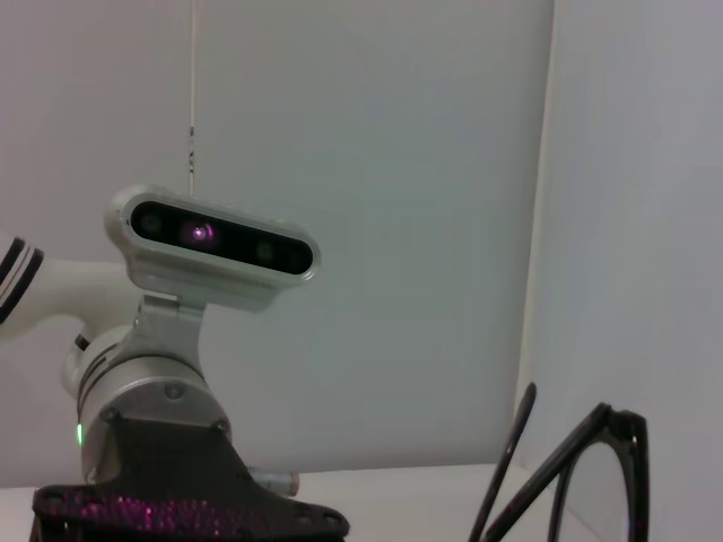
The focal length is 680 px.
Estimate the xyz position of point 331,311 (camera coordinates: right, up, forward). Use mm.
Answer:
(-38, -39, 693)

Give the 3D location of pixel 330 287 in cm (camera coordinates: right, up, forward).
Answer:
(-3.9, -1.5, 68.9)

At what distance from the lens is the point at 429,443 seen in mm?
744

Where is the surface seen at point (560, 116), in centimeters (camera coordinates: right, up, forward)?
(19.2, 15.7, 69.1)

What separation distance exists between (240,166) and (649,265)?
0.38 metres

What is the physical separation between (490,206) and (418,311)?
13.3 centimetres

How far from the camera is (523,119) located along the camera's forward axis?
2.324 ft

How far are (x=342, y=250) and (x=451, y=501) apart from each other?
0.27 meters

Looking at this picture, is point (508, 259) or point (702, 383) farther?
point (508, 259)

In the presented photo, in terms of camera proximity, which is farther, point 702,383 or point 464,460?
point 464,460

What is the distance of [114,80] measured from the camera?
625 mm

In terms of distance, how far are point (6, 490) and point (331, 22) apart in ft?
1.74

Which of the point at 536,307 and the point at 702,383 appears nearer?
the point at 702,383

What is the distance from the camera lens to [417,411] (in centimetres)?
73.3

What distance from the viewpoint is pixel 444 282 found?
0.71 meters

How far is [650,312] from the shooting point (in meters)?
0.55

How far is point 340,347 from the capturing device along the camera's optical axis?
27.52 inches

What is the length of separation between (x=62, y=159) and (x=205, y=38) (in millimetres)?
169

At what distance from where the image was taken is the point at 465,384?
2.441 feet

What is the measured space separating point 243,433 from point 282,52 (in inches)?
14.89

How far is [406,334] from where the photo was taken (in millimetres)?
714
